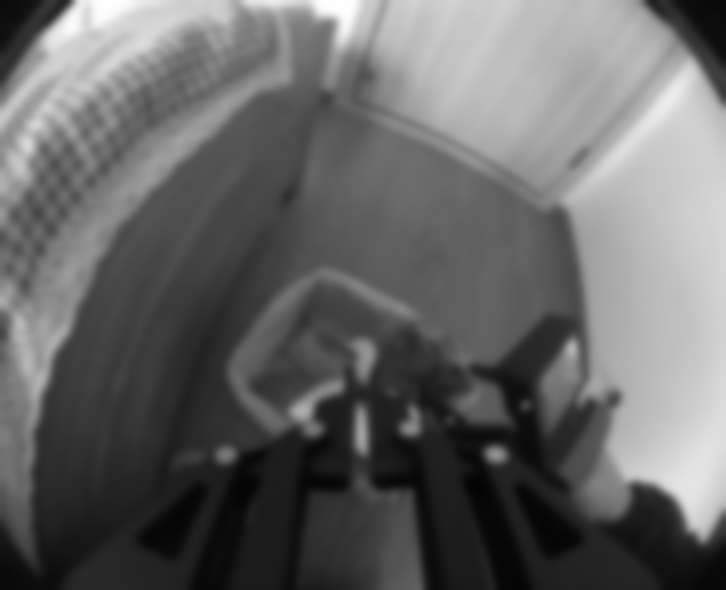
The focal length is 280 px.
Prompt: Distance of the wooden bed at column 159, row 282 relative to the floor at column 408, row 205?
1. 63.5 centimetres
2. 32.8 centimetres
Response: 1

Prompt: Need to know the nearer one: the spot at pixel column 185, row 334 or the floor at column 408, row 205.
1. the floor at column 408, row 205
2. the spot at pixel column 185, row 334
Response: 2

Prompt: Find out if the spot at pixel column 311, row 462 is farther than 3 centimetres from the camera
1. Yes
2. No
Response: 1

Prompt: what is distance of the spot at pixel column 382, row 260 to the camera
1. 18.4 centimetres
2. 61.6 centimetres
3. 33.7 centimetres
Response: 2

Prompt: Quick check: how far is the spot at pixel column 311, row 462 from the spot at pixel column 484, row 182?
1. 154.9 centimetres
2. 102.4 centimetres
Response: 2

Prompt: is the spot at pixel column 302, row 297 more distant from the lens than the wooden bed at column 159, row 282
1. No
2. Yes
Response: 2

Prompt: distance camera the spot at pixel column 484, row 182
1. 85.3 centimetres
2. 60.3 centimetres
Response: 1

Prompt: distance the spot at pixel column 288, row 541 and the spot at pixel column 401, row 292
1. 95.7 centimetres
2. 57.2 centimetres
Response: 2

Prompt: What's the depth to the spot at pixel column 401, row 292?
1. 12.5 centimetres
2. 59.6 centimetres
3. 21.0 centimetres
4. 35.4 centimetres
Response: 2

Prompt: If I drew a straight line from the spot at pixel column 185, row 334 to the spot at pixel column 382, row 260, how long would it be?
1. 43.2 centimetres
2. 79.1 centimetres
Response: 1

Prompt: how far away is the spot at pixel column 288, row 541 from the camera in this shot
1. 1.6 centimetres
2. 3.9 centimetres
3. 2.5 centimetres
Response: 2

